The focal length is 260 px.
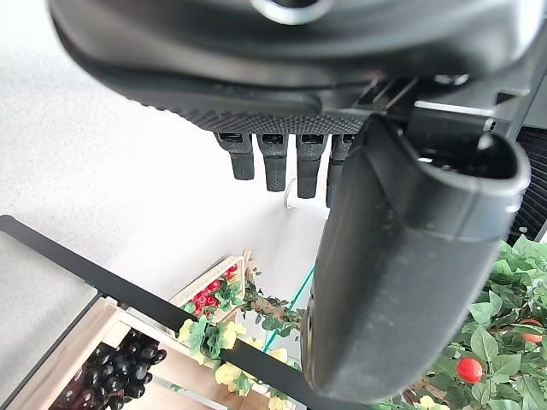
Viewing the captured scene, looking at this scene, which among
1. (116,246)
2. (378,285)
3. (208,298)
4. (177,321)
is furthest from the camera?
(208,298)

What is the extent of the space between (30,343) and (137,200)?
1.396ft

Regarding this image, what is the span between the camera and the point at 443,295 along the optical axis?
0.061 meters

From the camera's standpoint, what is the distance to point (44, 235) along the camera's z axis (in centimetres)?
59.1

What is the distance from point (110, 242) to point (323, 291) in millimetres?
855

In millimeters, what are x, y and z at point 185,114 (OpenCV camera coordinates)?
(-29, -28, 73)

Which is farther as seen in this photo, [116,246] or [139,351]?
[116,246]

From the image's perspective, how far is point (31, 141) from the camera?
524mm

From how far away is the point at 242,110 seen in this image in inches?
2.50

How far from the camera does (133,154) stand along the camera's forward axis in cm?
75.1

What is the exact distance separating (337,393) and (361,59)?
9.3cm

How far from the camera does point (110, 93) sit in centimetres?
64.8

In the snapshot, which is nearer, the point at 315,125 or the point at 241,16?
the point at 241,16

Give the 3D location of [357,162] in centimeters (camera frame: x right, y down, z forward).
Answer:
(1.8, -1.3, 6.6)

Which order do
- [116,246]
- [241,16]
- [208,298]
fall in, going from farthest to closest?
[208,298] > [116,246] > [241,16]

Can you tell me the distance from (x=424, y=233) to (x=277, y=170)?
12.2 cm

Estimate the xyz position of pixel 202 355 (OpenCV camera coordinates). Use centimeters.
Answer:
(-12.0, 19.9, 37.1)

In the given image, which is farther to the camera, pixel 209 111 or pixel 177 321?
pixel 177 321

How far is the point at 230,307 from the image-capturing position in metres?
1.392

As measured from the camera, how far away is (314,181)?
167mm

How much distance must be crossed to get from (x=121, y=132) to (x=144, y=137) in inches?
2.77

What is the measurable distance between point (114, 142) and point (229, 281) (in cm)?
88.3

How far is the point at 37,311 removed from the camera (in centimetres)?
60.3
